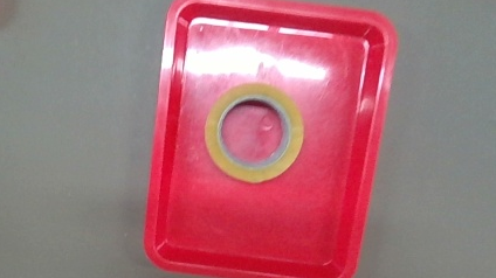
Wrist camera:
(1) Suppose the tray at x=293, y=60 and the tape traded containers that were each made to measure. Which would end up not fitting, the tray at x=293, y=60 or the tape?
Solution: The tray.
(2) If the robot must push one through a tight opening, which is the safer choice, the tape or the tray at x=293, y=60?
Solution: The tape.
